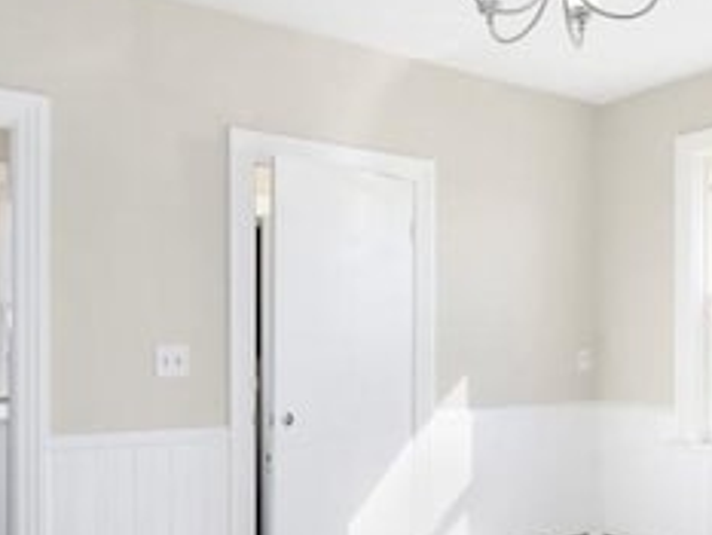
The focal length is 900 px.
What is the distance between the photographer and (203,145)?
3.77m

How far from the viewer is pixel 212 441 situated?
3674 mm

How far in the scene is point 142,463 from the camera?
3537mm

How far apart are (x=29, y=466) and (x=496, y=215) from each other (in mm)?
2387

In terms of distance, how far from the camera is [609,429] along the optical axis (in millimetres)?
4703

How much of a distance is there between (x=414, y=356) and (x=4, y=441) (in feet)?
5.57

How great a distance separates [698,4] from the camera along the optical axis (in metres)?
3.46

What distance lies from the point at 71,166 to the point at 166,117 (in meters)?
0.41

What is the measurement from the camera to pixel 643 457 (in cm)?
446

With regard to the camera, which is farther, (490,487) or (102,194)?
(490,487)

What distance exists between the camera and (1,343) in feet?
18.5

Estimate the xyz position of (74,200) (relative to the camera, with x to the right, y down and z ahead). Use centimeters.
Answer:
(-96, -22, 350)

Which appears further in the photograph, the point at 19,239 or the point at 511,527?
the point at 511,527

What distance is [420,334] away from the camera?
13.9 feet

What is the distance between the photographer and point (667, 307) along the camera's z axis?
4.40m

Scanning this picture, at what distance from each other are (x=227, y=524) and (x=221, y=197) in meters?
1.30

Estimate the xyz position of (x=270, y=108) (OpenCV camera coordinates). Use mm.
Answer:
(-317, -637, 3947)

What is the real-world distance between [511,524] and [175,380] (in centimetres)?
188

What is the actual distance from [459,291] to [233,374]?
1.22 metres

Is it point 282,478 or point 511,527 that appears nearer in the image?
point 282,478

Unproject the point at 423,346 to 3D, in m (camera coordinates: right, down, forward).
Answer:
(0.33, 0.38, 4.22)
